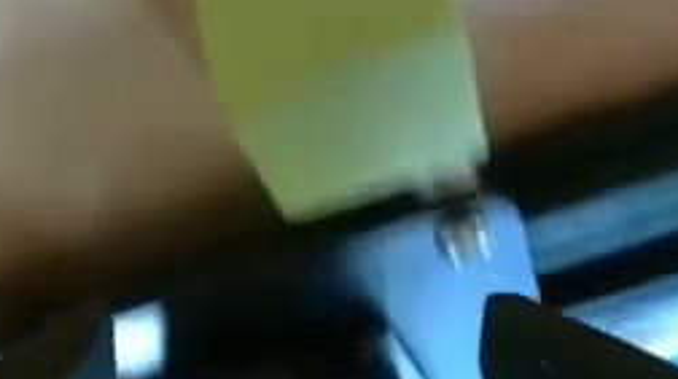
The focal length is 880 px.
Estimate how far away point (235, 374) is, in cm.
16.9
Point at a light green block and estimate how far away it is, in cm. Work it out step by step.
Pixel: (334, 41)
Opposite edges: (219, 98), (454, 4)
Size in the image = sqrt((454 - 219)**2 + (98 - 4)**2) = 253 px
Physical size ~ 2.9 cm
Depth = focal length * physical size / size in the image = 880 * 2.9 / 253 = 10.1 cm
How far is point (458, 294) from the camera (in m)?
0.176
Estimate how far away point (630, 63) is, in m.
0.155
